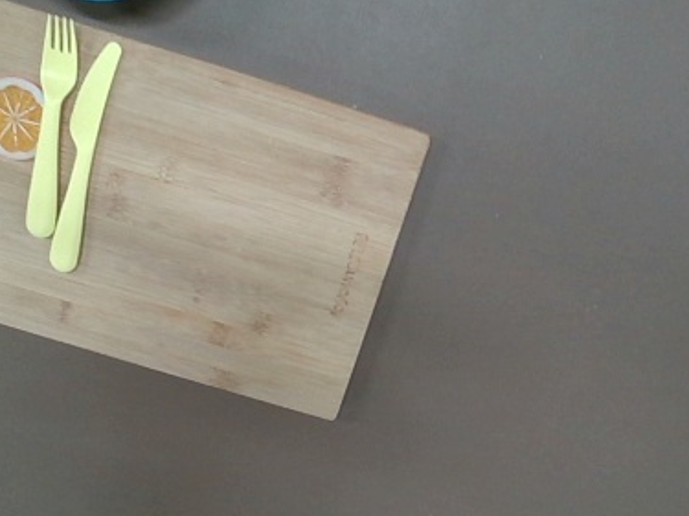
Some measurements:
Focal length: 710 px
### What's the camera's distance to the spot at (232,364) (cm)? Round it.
56 cm

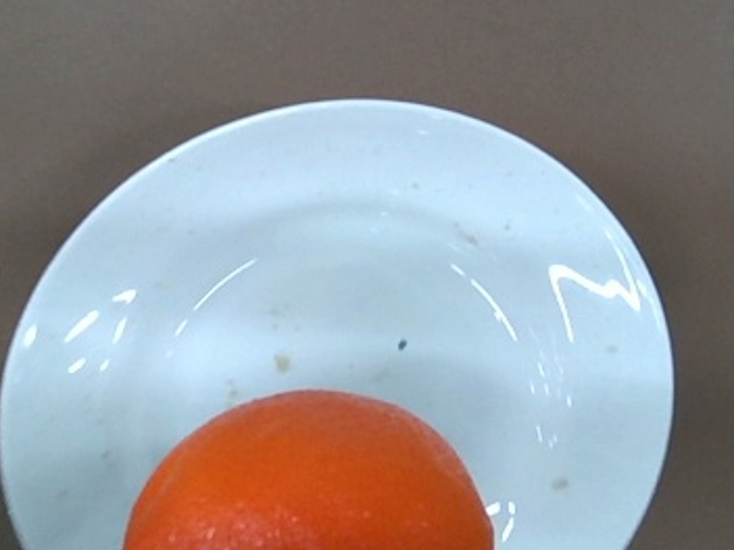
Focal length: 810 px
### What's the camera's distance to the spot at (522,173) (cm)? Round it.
26 cm

